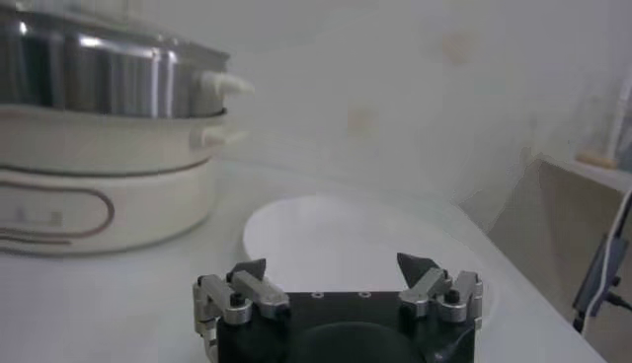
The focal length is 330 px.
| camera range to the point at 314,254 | 41.5 cm |
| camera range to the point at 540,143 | 70.8 cm |
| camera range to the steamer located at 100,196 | 31.3 cm |
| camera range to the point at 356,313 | 14.9 cm |
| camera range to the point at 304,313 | 15.0 cm |
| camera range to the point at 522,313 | 38.6 cm |
